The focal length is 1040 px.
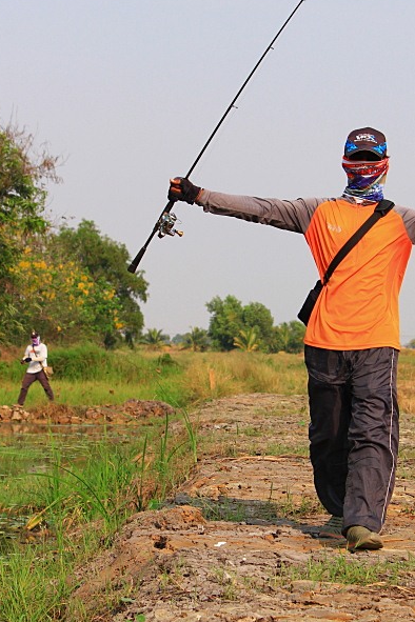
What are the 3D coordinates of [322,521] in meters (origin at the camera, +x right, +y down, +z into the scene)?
(0.70, 1.28, 6.27)

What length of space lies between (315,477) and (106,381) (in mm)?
22507

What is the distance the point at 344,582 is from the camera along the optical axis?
14.6 feet

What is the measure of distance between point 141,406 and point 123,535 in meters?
15.6

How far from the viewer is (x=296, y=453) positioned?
32.5 feet

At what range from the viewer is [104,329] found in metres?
52.3

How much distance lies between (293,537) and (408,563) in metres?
0.98

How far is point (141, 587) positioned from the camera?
453cm

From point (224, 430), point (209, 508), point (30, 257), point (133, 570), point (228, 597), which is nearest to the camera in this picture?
point (228, 597)

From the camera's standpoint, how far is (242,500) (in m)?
7.06

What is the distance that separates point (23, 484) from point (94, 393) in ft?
47.4

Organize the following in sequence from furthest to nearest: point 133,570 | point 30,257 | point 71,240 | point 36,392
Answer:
point 71,240 → point 30,257 → point 36,392 → point 133,570

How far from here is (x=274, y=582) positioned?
4462 millimetres

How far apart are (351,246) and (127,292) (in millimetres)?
63657

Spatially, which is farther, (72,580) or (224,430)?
(224,430)

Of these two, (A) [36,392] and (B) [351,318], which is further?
(A) [36,392]

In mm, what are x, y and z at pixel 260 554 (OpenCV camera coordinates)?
(259, 1186, 5050)

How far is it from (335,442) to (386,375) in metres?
0.46

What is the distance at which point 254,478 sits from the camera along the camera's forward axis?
8201 mm

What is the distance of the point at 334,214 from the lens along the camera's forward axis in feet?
18.1

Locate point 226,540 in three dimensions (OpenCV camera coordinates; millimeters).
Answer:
(103, 1207, 5451)

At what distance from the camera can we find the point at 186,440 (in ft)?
32.4
